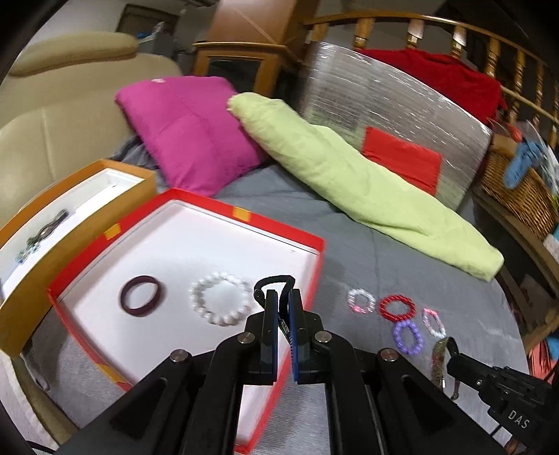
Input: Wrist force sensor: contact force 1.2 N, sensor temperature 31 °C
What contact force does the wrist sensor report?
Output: The wrist sensor reports a contact force of 1.2 N.
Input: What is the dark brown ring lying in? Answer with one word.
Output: Tray
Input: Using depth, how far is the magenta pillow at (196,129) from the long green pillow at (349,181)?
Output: 13.3 inches
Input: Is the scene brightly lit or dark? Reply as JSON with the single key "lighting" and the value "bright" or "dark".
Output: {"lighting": "bright"}
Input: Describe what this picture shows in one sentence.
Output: A black gripper reaches over a grey surface holding a red-rimmed white tray and several colourful rings or bracelets, with pillows and a silver board behind.
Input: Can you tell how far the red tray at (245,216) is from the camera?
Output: 12.2 inches
